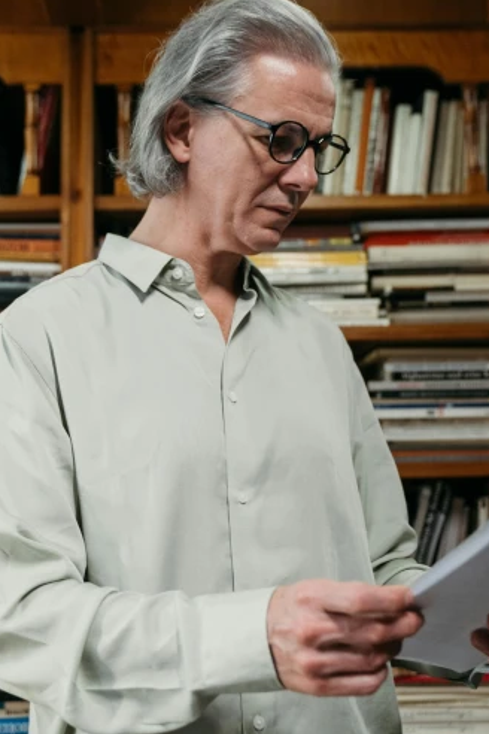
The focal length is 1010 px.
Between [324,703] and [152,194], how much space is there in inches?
24.9

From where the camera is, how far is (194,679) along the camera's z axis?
820 millimetres

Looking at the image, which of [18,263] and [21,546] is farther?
[18,263]

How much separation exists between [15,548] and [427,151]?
1664mm

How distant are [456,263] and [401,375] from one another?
28cm

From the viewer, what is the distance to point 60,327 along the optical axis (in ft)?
3.47

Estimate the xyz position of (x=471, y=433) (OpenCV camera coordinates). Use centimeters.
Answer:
(49, 14, 221)

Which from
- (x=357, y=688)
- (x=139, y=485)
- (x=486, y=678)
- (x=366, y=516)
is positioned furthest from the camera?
(x=486, y=678)

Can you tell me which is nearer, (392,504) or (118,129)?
(392,504)

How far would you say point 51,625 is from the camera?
2.83ft

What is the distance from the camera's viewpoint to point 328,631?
773mm

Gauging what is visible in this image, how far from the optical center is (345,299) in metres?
2.25

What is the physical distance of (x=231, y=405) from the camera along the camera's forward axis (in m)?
1.07

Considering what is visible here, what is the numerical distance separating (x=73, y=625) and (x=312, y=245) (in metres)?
1.52

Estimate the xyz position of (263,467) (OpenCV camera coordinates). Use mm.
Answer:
(19, 104, 1053)

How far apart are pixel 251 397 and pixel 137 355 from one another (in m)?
0.13

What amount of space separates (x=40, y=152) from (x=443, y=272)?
3.11ft

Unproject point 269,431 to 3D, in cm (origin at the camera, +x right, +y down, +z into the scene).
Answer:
(3, 7, 107)

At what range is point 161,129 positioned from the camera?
124 cm

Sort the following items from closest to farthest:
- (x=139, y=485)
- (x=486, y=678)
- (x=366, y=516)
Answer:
(x=139, y=485) → (x=366, y=516) → (x=486, y=678)

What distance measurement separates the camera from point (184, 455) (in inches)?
40.2

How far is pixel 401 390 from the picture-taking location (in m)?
2.22

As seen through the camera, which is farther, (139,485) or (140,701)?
(139,485)
